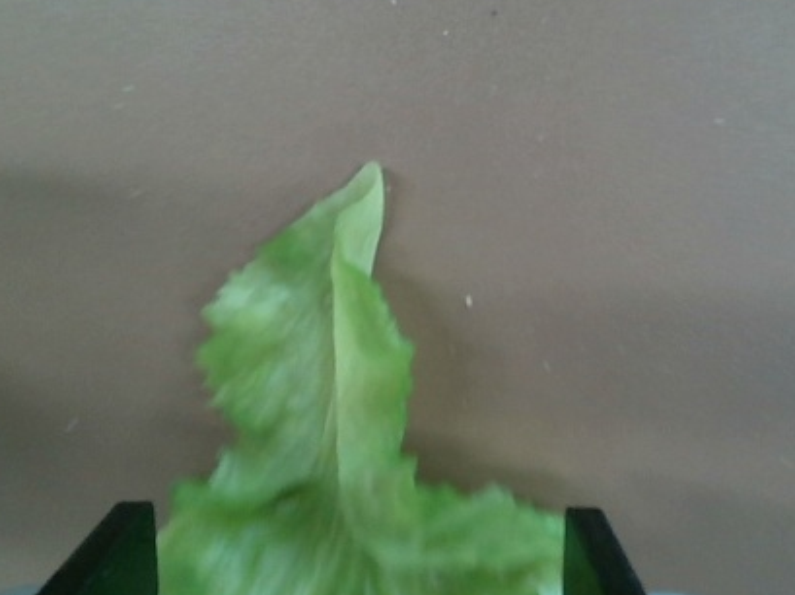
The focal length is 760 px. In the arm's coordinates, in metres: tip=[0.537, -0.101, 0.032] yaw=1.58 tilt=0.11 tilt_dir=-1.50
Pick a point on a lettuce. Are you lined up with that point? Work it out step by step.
Lettuce: at (325, 366)
Where the gripper would land: (380, 485)
Error right in the picture ~ -0.015 m
Error up in the picture ~ 0.028 m
Picture right, in the arm's axes = (cos(yaw), sin(yaw)) = (cos(1.58), sin(1.58)) = (-0.009, 1.000)
Picture up, in the arm's axes = (-sin(yaw), cos(yaw)) = (-1.000, -0.009)
Move = error right * picture right + error up * picture up = -0.015 * (-0.009, 1.000) + 0.028 * (-1.000, -0.009) = (-0.028, -0.015) m
New position = tip + move = (0.537, -0.101) + (-0.028, -0.015) = (0.509, -0.116) m
Length of the move = sqrt((-0.028)**2 + (-0.015)**2) = 0.032 m
Lined up (within 0.02 m)? 0.032 >= 0.02, so no
